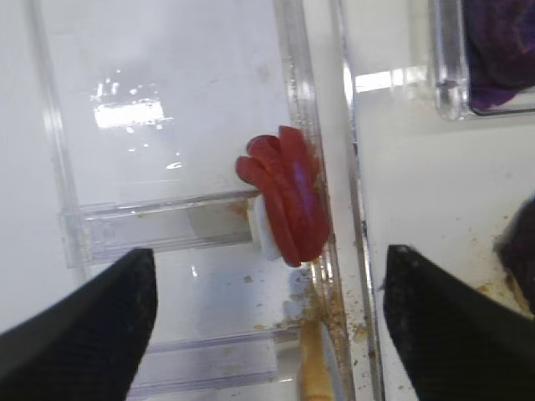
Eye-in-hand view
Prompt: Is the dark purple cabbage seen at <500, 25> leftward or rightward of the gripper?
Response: right

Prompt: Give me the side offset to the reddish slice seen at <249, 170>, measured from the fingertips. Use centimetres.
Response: left: 1.1 cm

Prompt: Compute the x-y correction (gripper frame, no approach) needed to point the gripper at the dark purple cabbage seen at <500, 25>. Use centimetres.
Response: right: 13.7 cm; up: 6.7 cm

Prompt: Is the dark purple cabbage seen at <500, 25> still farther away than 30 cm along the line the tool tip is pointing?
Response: no

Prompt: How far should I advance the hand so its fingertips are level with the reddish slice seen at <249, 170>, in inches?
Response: around 4.9 in

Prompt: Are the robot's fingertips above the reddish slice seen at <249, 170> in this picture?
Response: no

